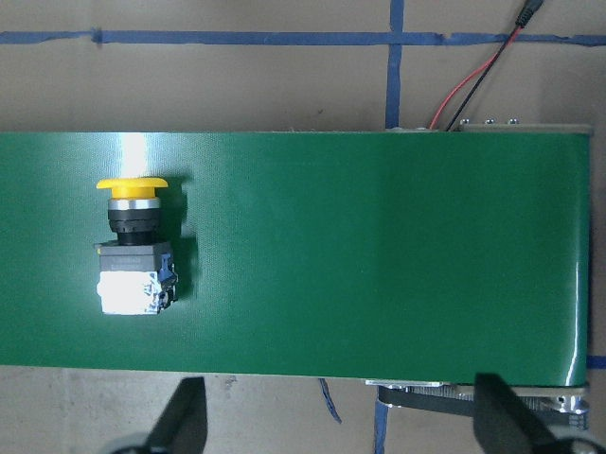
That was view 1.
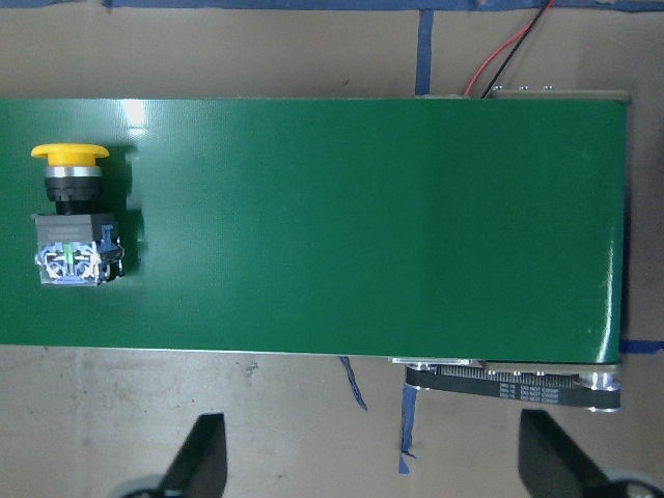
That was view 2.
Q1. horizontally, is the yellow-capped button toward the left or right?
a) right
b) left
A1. b

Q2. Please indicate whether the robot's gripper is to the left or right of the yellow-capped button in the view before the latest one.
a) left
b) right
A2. b

